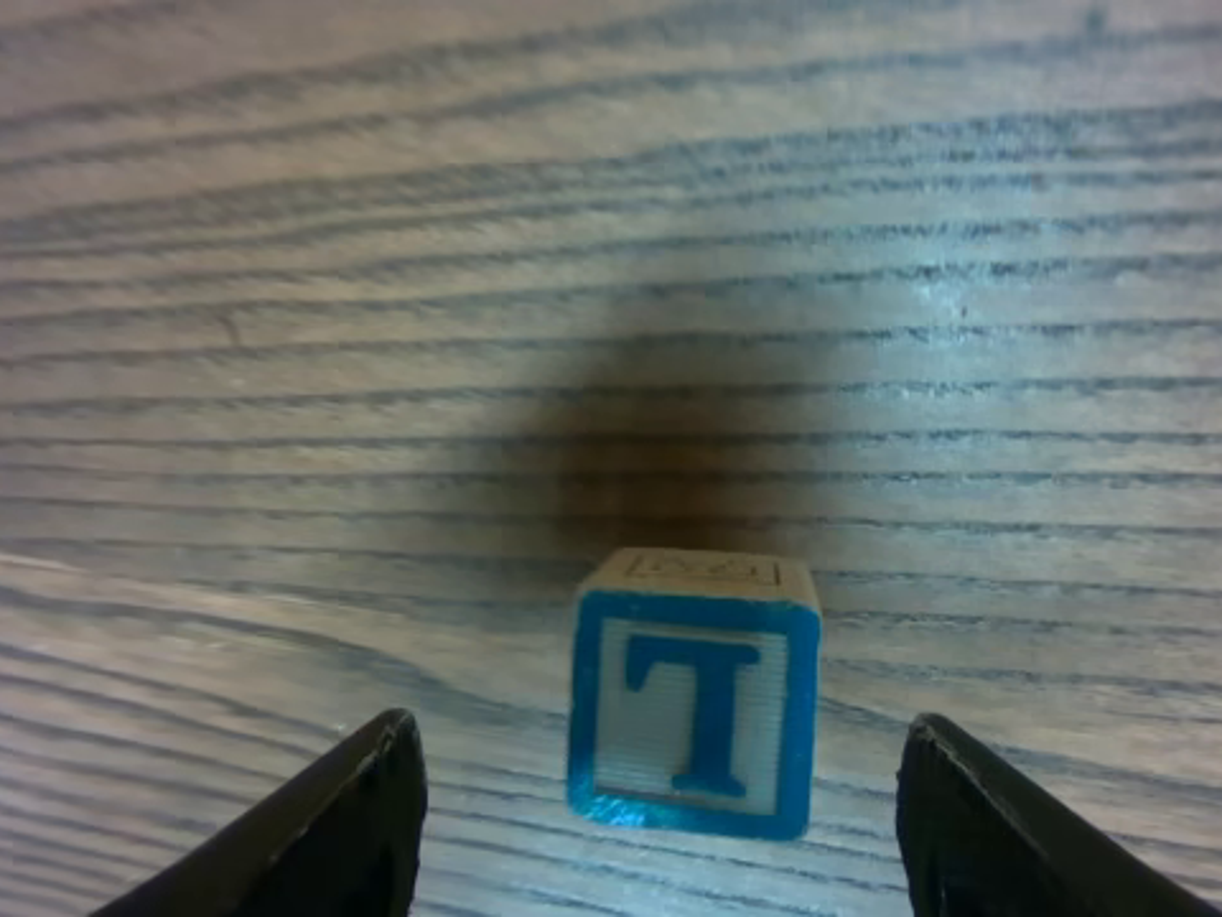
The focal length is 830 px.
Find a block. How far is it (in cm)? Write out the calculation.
Pixel: (701, 625)
Edges: (574, 685), (815, 699)
Apparent span = √((815 - 574)² + (699 - 685)²) = 241 px
Physical span ≈ 2.8 cm
Distance = focal length · physical span / apparent span = 830 · 2.8 / 241 = 9.6 cm
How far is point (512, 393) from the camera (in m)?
0.130
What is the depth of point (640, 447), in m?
0.128
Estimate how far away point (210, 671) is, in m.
0.139
